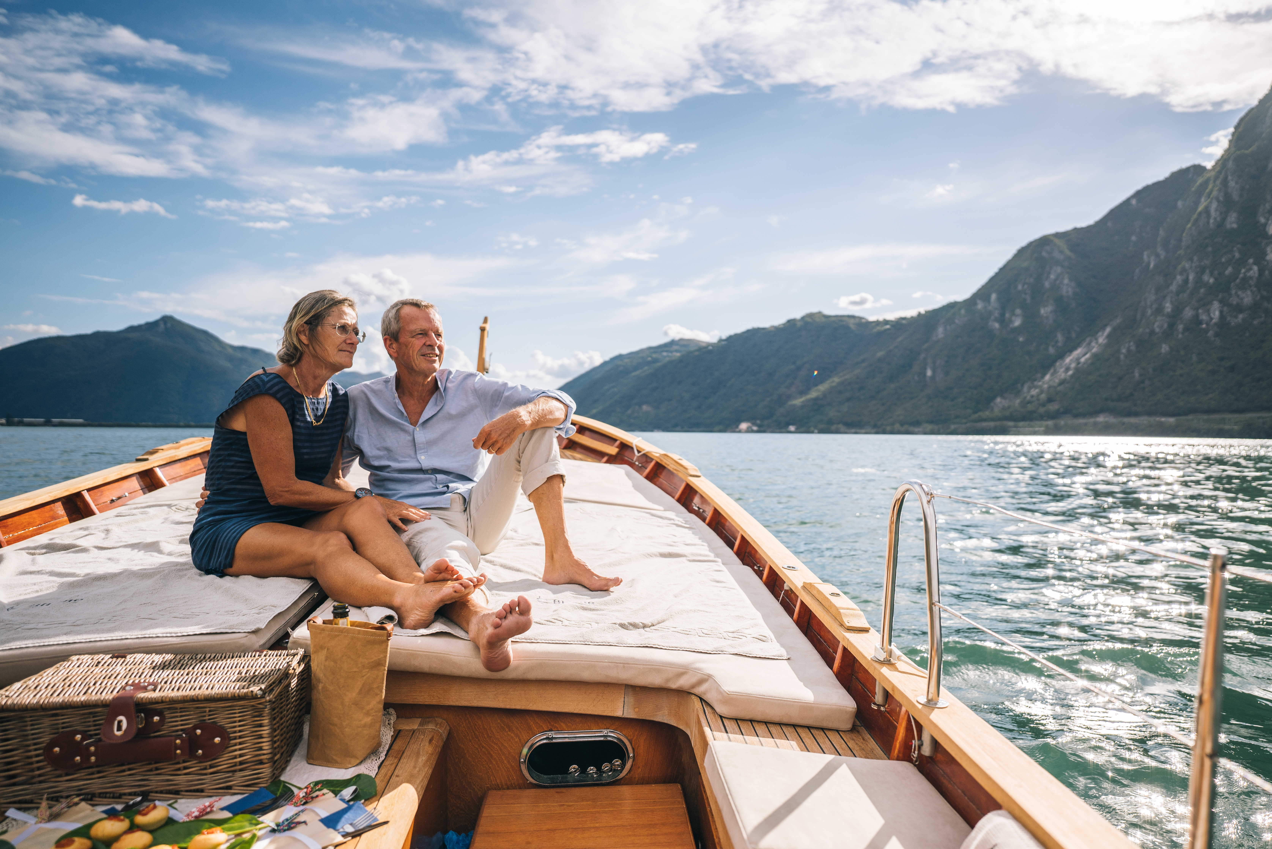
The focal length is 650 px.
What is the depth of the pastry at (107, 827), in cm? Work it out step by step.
Opposite edges: (90, 837), (129, 820)
Real span ≈ 7.7 cm
Span in the image = sqrt((129 - 90)^2 + (837 - 820)^2) = 43 px
Distance = focal length * real span / span in the image = 650 * 7.7 / 43 = 116.4 cm
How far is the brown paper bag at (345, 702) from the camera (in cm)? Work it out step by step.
Opposite edges: (349, 621), (349, 766)
Real span ≈ 32.9 cm
Span in the image = 766 - 621 = 145 px
Distance = focal length * real span / span in the image = 650 * 32.9 / 145 = 147.5 cm
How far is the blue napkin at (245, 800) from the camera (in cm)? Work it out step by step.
Opposite edges: (222, 810), (267, 788)
Real span ≈ 10.2 cm
Span in the image = sqrt((267 - 222)^2 + (810 - 788)^2) = 50 px
Distance = focal length * real span / span in the image = 650 * 10.2 / 50 = 132.6 cm
